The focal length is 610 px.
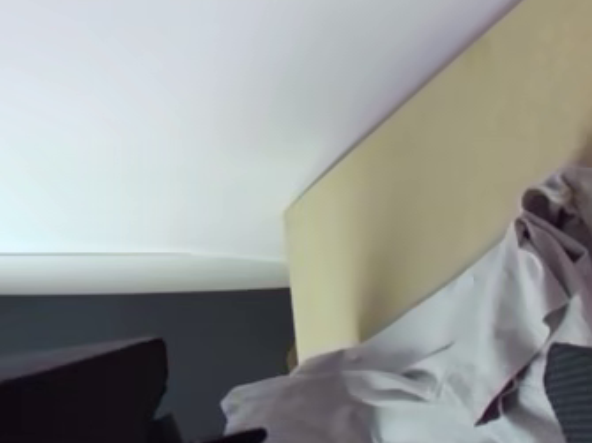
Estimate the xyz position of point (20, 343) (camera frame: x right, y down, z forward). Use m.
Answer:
(-0.881, 0.387, 1.765)

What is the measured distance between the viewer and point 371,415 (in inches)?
27.80

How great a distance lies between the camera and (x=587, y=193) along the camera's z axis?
37.1 cm

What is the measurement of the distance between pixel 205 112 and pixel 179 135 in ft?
0.231

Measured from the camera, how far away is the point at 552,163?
41.8 cm

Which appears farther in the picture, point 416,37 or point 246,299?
point 246,299

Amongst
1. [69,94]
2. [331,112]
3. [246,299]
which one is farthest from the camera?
[246,299]

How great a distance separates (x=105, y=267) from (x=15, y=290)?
0.457 meters

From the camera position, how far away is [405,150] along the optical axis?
0.634m

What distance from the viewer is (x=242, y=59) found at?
0.570 m

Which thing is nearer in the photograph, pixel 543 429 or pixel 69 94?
pixel 543 429

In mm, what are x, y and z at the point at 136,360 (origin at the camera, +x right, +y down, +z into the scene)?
(-26, 23, 96)

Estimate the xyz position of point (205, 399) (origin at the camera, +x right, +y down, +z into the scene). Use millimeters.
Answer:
(-300, 581, 1913)

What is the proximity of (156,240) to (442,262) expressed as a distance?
777 mm

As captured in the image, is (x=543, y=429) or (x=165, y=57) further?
(x=165, y=57)

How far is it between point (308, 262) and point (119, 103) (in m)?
0.407

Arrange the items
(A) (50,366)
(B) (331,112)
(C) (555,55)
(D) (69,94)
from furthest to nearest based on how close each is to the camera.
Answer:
(B) (331,112)
(D) (69,94)
(C) (555,55)
(A) (50,366)

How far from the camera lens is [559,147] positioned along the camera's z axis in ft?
1.346

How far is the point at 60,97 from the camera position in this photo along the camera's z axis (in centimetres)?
60.1

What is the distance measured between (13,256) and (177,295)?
2.404 feet

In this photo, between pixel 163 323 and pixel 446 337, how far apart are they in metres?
1.494

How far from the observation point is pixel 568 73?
0.397m

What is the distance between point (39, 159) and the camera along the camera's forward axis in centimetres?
75.9
